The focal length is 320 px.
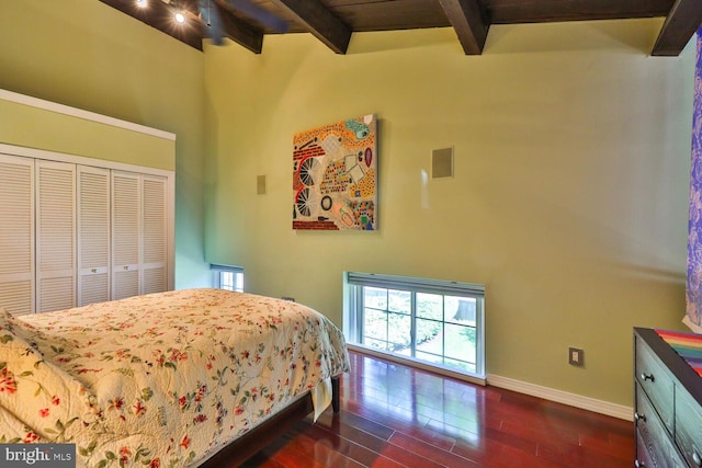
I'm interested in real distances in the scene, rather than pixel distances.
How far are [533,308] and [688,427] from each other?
1408mm

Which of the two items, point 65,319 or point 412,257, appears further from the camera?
point 412,257

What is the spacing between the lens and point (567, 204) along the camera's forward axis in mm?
2094

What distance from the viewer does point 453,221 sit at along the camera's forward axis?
2.47 metres

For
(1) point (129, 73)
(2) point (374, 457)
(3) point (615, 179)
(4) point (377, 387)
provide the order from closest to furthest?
(2) point (374, 457)
(3) point (615, 179)
(4) point (377, 387)
(1) point (129, 73)

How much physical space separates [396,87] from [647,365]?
2420mm

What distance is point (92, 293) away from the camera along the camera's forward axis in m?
2.87

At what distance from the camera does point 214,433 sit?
1282mm

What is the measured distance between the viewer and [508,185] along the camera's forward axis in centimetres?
227

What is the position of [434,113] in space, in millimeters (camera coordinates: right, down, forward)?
(671, -965, 2537)

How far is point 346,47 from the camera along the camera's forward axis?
2.94m

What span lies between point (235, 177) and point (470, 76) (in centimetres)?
278

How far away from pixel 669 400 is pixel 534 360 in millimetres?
1338

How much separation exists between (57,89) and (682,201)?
4942mm

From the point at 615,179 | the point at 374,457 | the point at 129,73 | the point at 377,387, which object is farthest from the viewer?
the point at 129,73

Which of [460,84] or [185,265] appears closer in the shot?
[460,84]

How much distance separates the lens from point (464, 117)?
2416 mm

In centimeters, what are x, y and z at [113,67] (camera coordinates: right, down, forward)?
(-251, -176, 335)

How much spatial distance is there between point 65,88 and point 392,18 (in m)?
3.13

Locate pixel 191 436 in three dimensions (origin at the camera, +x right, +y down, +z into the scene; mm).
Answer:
(-607, 771, 1206)

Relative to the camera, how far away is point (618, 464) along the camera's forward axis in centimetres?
159

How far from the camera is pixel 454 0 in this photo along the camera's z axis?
1838 millimetres

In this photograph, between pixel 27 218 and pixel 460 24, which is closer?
pixel 460 24
